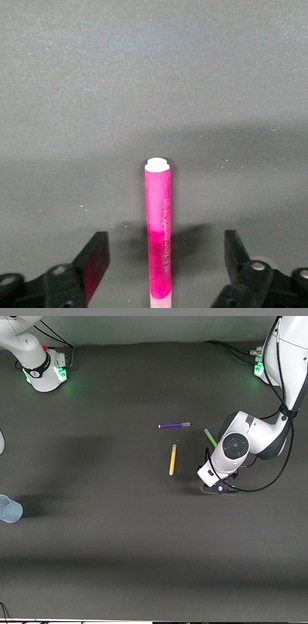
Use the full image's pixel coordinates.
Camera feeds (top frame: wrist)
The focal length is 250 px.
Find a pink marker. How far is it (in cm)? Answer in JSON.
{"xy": [158, 224], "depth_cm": 15.0}
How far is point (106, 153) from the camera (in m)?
0.159
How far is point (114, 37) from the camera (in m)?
0.143
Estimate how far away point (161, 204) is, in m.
0.147
